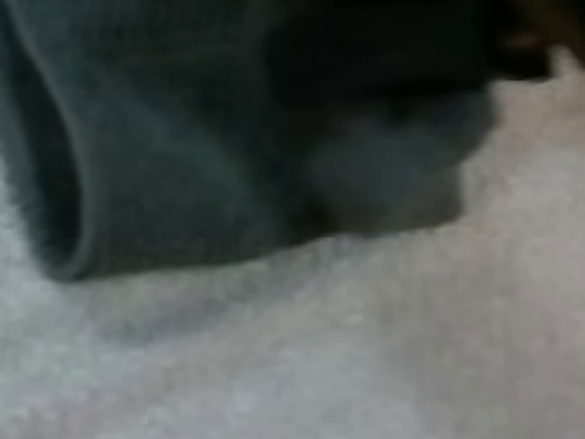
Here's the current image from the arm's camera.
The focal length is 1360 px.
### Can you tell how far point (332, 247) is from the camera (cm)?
45.2

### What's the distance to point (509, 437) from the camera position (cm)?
47.2

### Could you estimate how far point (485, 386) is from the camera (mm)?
472

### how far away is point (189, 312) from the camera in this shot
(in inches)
16.2

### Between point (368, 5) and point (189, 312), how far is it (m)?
0.109

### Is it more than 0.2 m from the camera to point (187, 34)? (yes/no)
yes

